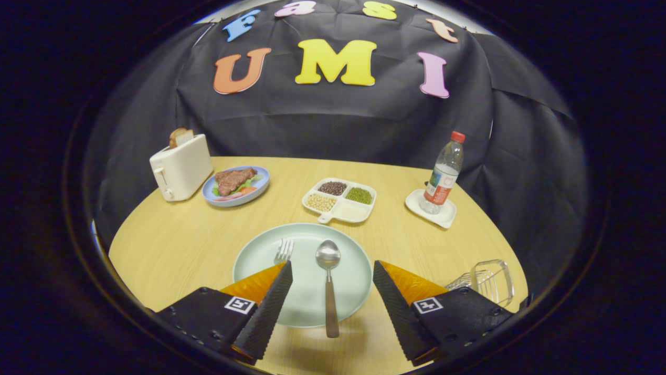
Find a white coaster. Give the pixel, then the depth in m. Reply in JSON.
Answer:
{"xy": [442, 217], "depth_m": 0.350}

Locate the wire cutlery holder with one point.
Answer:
(488, 282)

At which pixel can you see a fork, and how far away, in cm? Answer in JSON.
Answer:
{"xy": [284, 251], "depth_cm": 25.5}

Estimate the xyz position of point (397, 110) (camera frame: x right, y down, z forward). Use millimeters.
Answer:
(293, -408, 661)

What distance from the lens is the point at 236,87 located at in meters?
0.558

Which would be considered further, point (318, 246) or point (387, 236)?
point (387, 236)

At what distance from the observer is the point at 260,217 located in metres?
0.339

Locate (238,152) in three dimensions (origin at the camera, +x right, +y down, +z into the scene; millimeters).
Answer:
(-482, -204, 743)

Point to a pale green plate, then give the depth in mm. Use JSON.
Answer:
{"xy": [313, 245], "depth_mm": 275}

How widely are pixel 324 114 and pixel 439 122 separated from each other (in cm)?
57.0

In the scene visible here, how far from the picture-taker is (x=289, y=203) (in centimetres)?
39.3

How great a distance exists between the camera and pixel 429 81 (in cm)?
54.6

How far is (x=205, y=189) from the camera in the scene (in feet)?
1.190

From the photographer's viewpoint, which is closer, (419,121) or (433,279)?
(433,279)

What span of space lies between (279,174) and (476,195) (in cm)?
105.6

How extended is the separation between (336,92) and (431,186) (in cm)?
59.3

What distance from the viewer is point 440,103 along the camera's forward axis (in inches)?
23.81

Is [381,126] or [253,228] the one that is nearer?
[253,228]

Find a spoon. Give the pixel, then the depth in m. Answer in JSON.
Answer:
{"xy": [328, 284], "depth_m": 0.206}

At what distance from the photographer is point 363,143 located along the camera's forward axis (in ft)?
2.473

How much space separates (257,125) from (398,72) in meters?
0.719

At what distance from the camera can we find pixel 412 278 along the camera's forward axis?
0.323 feet
